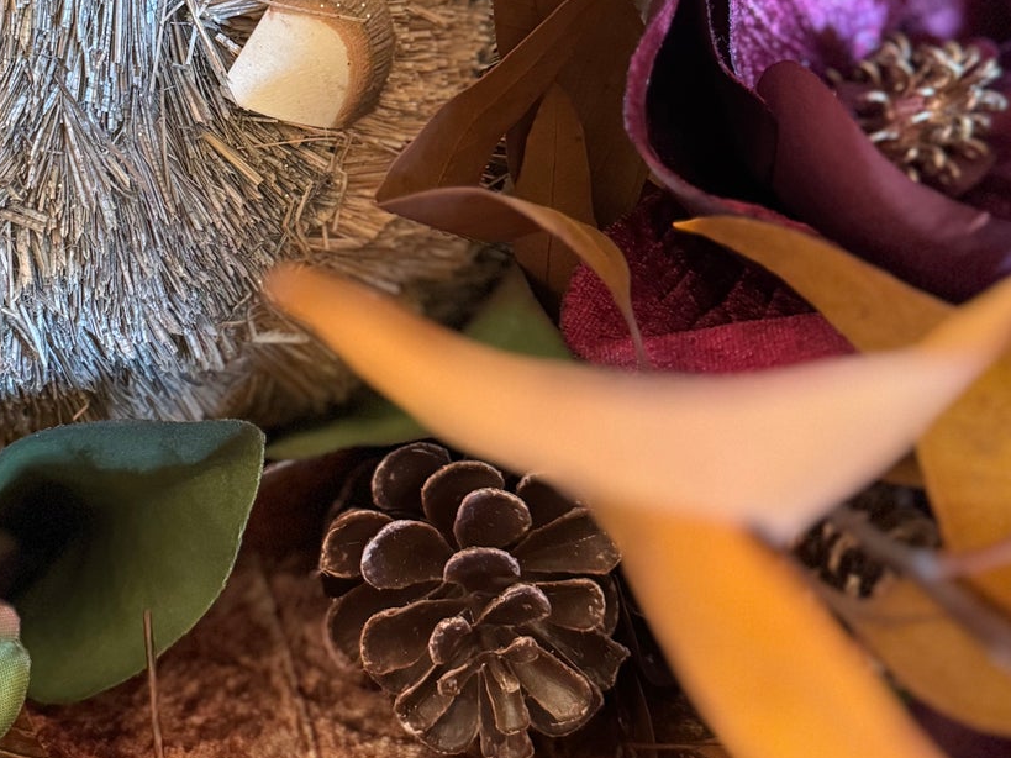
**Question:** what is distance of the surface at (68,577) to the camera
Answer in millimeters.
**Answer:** Depth: 370 mm.

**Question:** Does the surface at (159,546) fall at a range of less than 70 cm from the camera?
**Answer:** yes

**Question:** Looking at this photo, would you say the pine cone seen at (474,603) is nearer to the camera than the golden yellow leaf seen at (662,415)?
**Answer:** no

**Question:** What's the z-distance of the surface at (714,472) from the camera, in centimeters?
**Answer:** Approximately 25.8 cm.

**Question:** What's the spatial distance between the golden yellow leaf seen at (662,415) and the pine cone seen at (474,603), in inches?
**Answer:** They're about 4.1 in apart.

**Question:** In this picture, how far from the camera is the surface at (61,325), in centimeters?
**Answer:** That's 36.1 cm.

